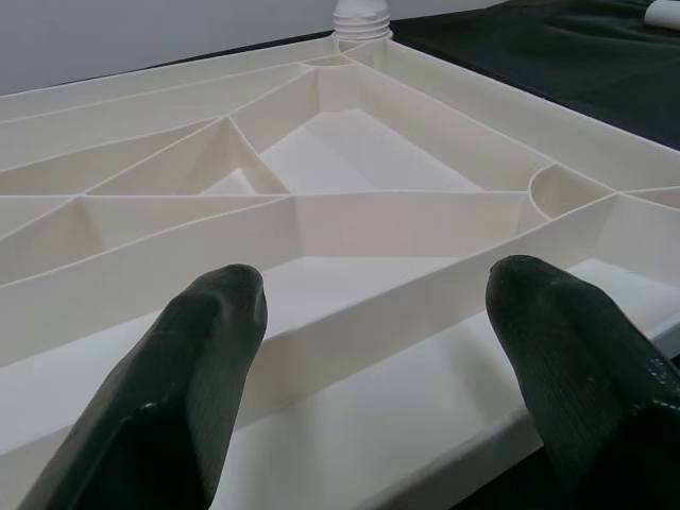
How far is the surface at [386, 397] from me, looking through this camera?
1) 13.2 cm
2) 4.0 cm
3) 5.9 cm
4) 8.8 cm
1
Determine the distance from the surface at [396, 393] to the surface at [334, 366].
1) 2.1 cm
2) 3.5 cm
1
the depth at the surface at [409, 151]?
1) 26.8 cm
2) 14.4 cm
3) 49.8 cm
1
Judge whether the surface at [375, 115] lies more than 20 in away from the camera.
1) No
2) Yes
1
